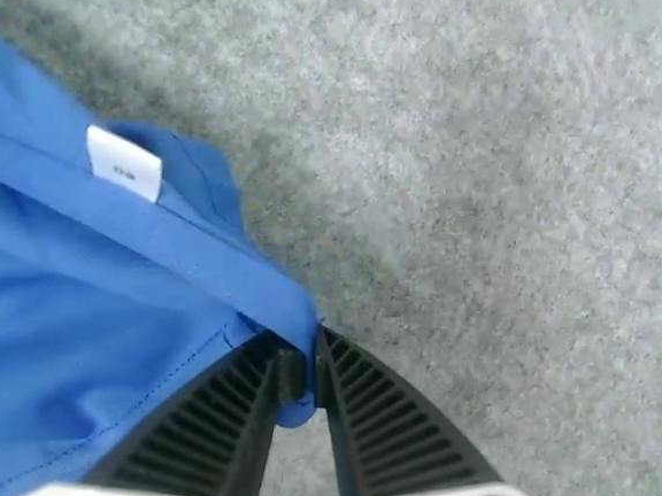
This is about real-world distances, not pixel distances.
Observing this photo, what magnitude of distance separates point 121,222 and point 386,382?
0.238 ft

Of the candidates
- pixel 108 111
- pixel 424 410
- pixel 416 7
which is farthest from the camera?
pixel 416 7

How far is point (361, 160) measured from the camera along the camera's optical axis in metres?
0.187

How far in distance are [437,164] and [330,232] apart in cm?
4.9

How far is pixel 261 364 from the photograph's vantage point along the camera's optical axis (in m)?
0.119

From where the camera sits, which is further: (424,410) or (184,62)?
(184,62)

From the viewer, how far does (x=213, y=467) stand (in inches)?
3.38

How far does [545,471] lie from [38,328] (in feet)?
0.628

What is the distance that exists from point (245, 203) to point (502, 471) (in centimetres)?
14.4

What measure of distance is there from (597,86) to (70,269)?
207 millimetres

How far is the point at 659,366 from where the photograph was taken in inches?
8.78

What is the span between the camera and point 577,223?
0.211 meters

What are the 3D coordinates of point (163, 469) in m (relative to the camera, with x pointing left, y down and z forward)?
(0.027, 0.035, 0.083)

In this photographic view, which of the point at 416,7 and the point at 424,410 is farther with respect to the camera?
the point at 416,7

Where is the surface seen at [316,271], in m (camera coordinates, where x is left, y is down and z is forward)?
(0.005, 0.008, 0.183)

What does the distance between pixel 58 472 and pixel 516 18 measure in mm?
223

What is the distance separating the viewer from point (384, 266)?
0.189 meters

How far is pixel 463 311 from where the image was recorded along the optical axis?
19.8 cm

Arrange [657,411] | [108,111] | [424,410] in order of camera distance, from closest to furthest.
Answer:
[424,410] < [108,111] < [657,411]

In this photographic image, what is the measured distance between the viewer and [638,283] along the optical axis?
21.9 centimetres

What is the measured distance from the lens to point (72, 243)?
0.459ft

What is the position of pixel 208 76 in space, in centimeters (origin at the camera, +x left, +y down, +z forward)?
(4.0, -5.7, 17.3)

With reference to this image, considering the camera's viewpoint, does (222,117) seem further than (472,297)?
No
